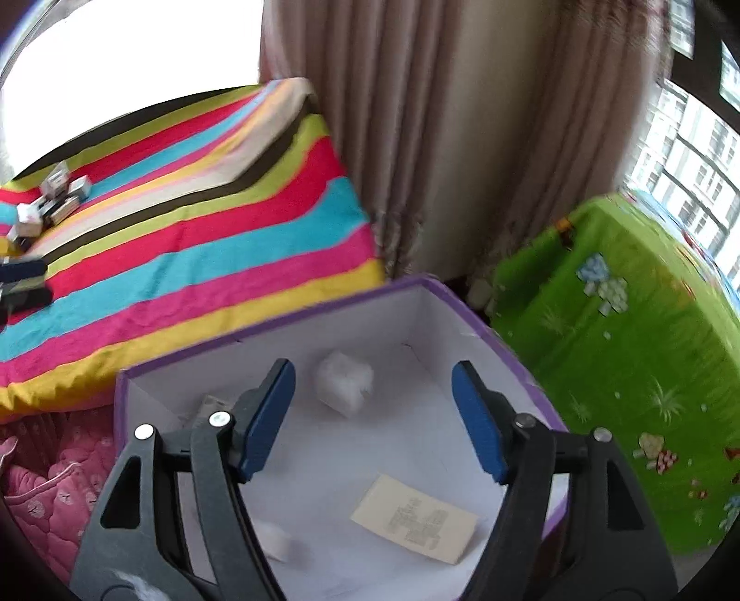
Q: Depth order question: does the point at (544, 114) come after the point at (271, 204) going away from the camera?
A: Yep.
Q: Quick check: how far is the point at (332, 114) from the point at (534, 427) in centimetres? Answer in a sentence.
A: My estimate is 62.9 cm.
Q: closer one? the point at (283, 180) / the point at (534, 427)
Answer in a sentence.
A: The point at (534, 427) is in front.
Q: i need the depth for the point at (332, 114)
I need it in centimetres. Answer in a sentence.
A: The camera is 50.4 cm from the point at (332, 114).
Q: Which of the point at (422, 155) and the point at (397, 83) is at the front, depth-wise? Tell me briefly.
A: The point at (397, 83).
Q: If you stretched a string from the point at (422, 155) straight to the point at (283, 180), how long would it be in centimetres? Tell me briefly.
A: Around 46.1 cm.
